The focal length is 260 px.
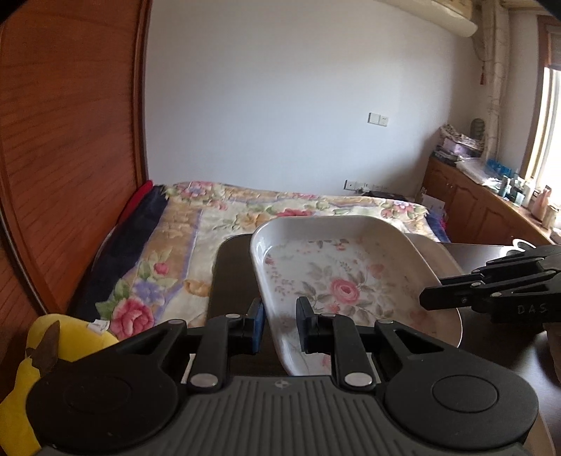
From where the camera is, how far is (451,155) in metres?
1.656

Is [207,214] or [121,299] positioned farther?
[207,214]

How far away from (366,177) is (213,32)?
1.645 metres

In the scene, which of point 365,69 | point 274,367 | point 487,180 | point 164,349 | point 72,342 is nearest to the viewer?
point 164,349

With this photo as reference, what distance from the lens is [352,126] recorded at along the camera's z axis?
177.7 cm

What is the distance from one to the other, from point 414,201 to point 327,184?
2.547 ft

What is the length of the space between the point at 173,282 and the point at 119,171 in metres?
0.467

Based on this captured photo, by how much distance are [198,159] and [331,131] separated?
1.023m

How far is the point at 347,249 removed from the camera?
0.669ft

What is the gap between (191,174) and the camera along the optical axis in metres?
1.911

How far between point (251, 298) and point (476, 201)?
1.807 m

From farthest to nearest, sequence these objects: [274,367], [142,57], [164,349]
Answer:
1. [142,57]
2. [274,367]
3. [164,349]

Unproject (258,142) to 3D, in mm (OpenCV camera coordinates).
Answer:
(-186, -741, 1818)

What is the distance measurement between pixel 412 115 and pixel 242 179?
1.474m

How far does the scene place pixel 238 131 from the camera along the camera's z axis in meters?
1.757

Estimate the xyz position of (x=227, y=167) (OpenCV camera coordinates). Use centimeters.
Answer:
(-43.3, -57.7, 191.1)

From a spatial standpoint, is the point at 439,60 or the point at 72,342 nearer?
the point at 72,342

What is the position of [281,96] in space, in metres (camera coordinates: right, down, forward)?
(-0.014, -1.033, 1.632)

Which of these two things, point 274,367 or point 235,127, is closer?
point 274,367

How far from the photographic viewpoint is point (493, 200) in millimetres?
1245

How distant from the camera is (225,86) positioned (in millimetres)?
1555

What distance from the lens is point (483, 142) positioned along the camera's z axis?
1532 millimetres

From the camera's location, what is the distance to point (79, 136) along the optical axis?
1.598ft
